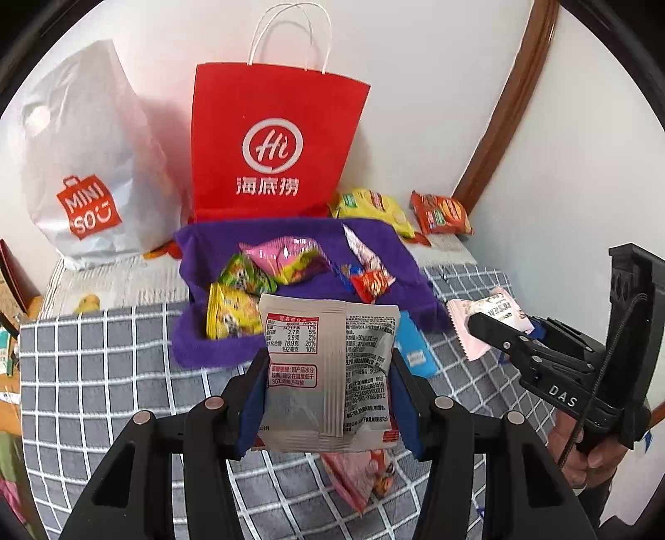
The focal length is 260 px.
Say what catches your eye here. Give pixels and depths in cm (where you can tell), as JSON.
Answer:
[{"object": "silver snack packet", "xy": [328, 373], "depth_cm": 10.3}, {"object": "purple cloth", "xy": [216, 352], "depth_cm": 23.6}, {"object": "red paper bag", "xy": [274, 145], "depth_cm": 30.7}, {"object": "white shopping bag", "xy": [83, 166]}]

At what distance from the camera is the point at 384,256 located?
434 millimetres

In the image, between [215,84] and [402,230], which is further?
[402,230]

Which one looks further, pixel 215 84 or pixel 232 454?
pixel 215 84

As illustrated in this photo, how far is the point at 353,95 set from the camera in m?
0.270

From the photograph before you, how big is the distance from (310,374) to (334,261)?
0.311 m

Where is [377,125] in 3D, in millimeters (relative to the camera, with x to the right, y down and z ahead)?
(101, -330, 437)

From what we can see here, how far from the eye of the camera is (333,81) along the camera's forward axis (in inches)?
9.79

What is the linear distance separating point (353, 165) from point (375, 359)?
48.5cm

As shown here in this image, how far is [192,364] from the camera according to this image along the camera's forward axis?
23.9 centimetres

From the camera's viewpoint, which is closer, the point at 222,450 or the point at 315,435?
the point at 222,450

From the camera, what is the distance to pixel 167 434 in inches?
2.44

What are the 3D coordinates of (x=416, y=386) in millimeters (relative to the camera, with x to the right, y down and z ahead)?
(33, 36, 85)

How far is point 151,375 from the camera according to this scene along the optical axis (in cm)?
21.6

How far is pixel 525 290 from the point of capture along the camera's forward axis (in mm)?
534

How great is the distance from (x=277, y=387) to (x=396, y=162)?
0.568m

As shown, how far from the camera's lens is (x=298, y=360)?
0.104 metres

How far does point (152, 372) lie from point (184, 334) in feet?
0.207
